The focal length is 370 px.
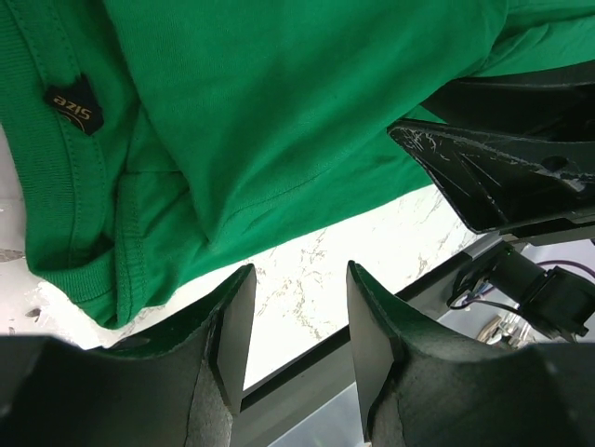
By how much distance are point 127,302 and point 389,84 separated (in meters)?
0.156

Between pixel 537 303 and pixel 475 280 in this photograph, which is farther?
pixel 475 280

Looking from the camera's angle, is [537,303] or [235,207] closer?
[235,207]

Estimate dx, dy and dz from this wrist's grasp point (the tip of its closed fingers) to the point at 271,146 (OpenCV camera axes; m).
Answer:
(-0.011, -0.052, 0.004)

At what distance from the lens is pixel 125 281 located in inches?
6.27

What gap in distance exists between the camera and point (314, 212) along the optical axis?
226mm

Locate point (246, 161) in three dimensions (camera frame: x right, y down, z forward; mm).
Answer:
(-23, -26, 150)

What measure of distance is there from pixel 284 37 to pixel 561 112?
144 mm

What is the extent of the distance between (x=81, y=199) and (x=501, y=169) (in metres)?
0.191

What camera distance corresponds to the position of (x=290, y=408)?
40.0 cm

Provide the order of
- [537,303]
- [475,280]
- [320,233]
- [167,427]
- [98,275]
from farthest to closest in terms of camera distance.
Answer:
[475,280]
[537,303]
[320,233]
[98,275]
[167,427]

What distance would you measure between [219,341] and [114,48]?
0.102 m

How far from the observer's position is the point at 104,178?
13.7 cm

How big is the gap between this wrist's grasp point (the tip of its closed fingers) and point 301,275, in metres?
0.121

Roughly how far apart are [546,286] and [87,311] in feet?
1.763

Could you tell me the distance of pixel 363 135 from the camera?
0.558 feet

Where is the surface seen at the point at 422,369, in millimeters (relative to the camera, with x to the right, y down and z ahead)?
(18, 22, 55)

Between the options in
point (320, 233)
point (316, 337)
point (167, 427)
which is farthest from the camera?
point (316, 337)

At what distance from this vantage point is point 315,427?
492mm

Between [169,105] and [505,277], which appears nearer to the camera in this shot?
[169,105]

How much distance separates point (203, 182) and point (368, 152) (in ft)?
0.386

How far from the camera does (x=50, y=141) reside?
123 mm

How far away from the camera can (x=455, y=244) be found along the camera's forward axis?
0.431m

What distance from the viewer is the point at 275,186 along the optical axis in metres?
0.165

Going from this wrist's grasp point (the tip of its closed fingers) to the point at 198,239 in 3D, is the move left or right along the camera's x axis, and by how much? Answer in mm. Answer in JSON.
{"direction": "left", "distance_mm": 47}

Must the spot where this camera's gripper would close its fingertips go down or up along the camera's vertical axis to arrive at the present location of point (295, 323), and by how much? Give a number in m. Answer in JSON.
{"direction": "down", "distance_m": 0.064}

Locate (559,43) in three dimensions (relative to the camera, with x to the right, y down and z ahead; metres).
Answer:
(0.204, -0.144, 0.287)
